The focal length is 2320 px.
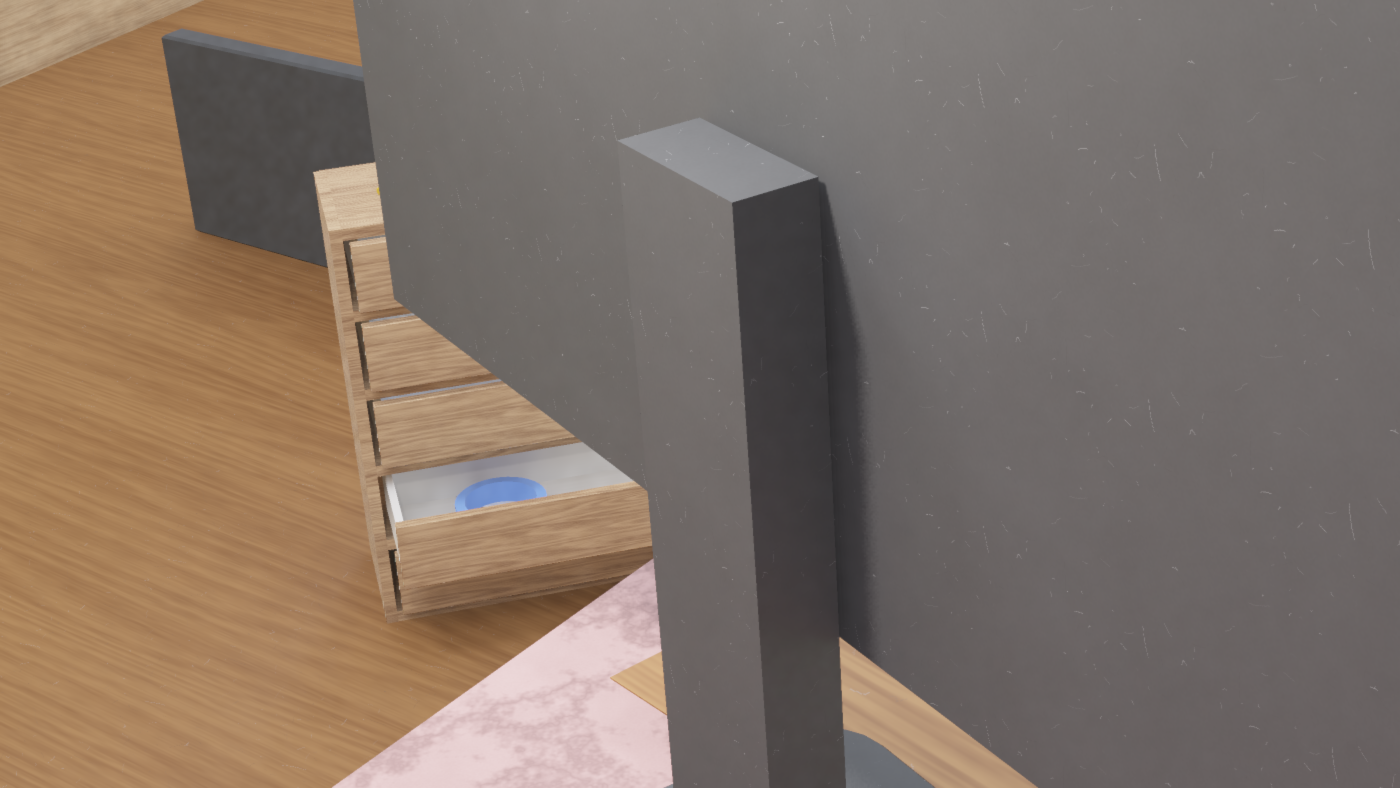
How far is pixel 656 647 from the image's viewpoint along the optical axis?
35.32 inches

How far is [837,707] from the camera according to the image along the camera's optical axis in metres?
0.635

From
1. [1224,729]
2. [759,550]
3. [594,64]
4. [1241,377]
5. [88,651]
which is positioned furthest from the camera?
[88,651]

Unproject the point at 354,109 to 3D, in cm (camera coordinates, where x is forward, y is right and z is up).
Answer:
(316.5, -47.1, 38.7)

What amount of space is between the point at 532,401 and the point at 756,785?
17.9cm

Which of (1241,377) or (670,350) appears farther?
(670,350)

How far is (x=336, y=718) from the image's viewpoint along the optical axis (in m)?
2.324

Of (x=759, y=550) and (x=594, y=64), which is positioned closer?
(x=759, y=550)

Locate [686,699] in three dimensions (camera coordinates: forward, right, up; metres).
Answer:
(0.663, -0.004, -0.087)

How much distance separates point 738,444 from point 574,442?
185.4 cm

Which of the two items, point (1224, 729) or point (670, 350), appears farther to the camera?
point (670, 350)

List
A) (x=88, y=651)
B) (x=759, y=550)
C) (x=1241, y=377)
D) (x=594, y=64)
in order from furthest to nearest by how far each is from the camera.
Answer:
1. (x=88, y=651)
2. (x=594, y=64)
3. (x=759, y=550)
4. (x=1241, y=377)

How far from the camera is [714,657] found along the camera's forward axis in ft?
2.094

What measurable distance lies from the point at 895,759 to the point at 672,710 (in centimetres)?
15.5

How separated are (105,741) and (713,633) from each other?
1805mm

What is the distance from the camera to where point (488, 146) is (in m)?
0.735

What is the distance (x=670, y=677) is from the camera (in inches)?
26.29

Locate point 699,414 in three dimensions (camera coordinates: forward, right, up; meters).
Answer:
(0.603, 0.000, -0.005)

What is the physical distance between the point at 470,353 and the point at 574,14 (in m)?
0.176

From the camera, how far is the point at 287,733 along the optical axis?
7.566 ft

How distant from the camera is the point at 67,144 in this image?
12.752 feet

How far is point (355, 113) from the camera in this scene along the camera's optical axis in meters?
3.167

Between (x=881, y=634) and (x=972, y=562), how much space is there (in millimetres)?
57
